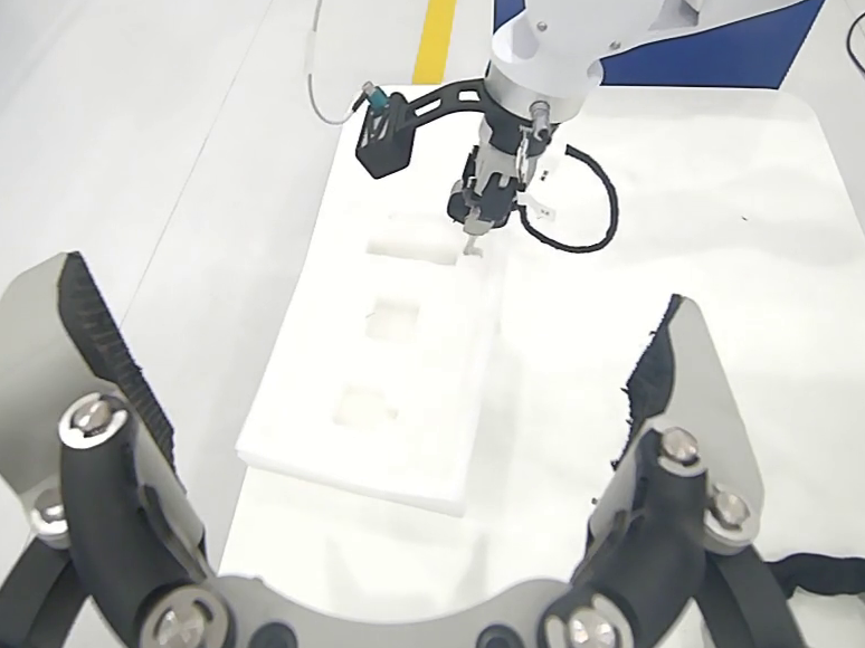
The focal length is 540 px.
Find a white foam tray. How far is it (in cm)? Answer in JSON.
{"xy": [371, 389], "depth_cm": 48.0}
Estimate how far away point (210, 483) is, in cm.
107.9
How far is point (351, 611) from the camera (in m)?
0.41
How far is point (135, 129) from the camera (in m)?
1.72
